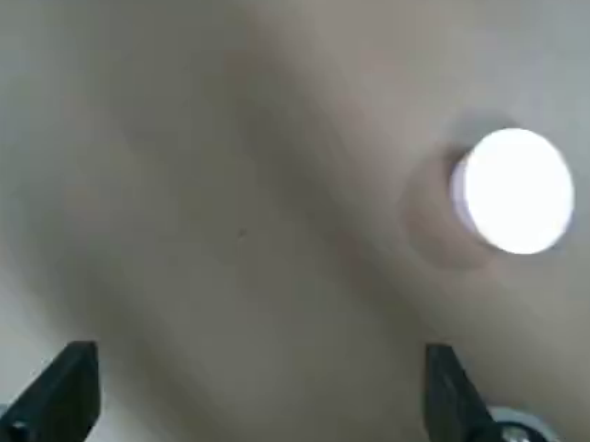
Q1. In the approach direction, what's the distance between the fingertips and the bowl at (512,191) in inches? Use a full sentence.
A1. Moving straight along its axis, the tool tip reaches the level of the bowl at (512,191) after 14.7 in.

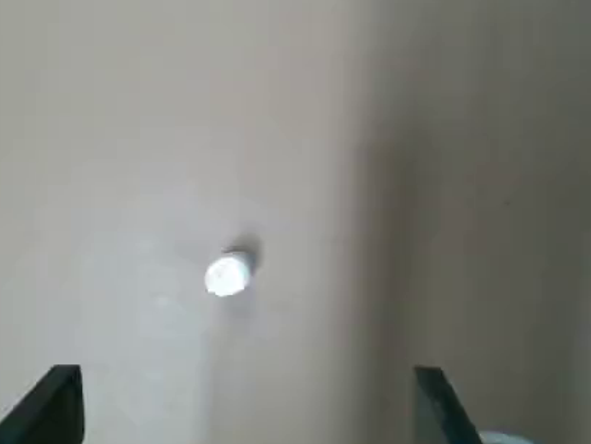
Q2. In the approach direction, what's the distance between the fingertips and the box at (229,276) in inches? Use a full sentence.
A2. Moving straight along its axis, the tool tip reaches the level of the box at (229,276) after 13.2 in.

